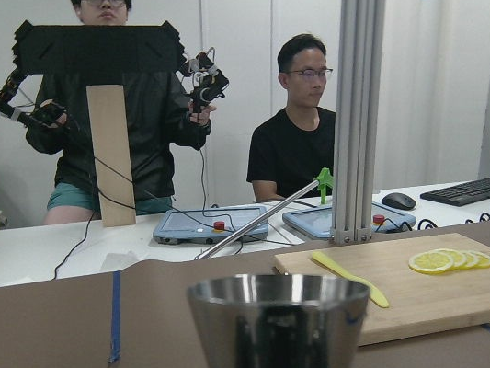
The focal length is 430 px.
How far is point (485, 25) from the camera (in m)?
2.243
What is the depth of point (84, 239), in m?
1.132
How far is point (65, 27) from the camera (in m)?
1.094
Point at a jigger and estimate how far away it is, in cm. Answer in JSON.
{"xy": [279, 335], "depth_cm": 9.9}
